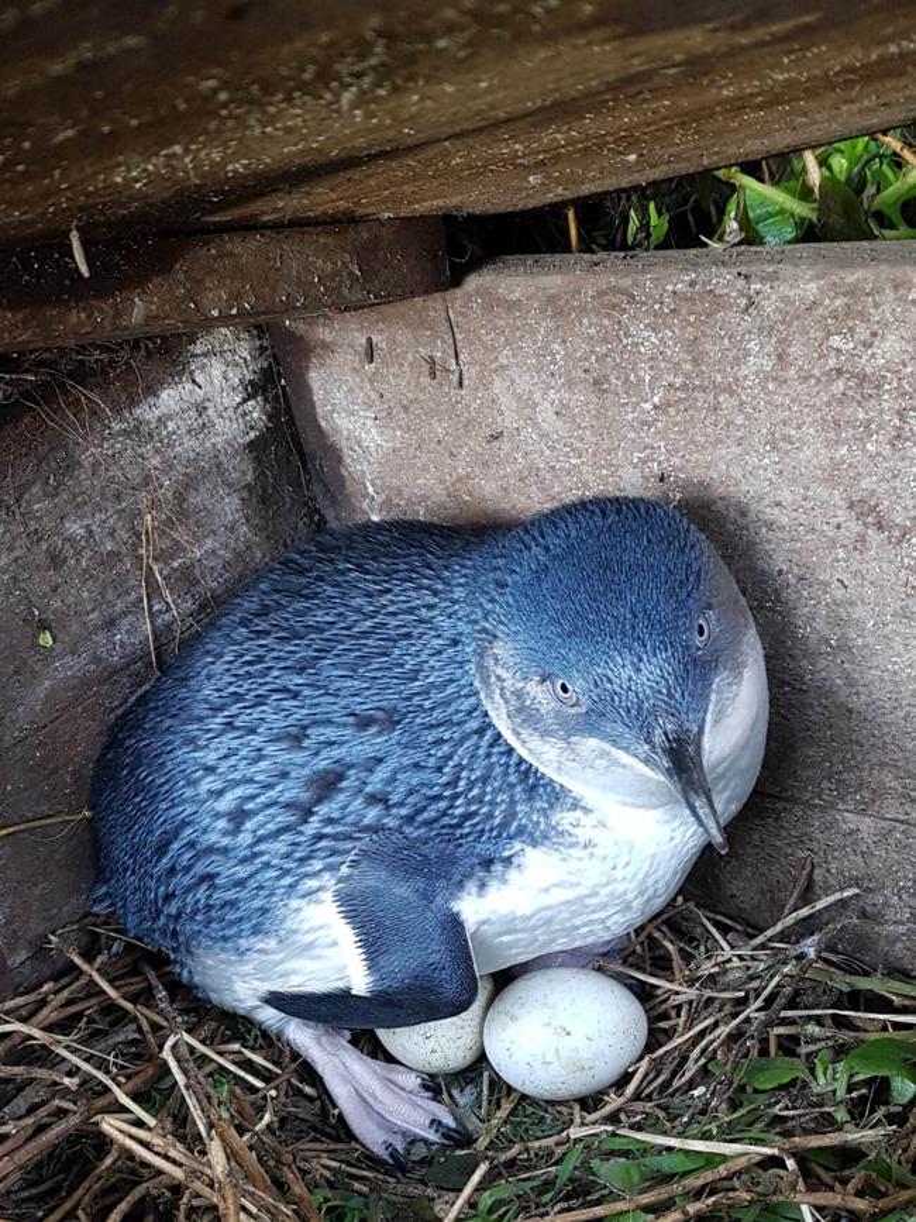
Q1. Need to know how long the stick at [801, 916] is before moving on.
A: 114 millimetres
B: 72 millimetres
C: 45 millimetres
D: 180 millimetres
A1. C

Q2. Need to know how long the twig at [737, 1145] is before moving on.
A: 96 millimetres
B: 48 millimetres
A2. A

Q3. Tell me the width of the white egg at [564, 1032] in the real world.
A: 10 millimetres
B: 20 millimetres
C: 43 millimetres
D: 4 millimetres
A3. C

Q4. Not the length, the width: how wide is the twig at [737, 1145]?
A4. 3 millimetres

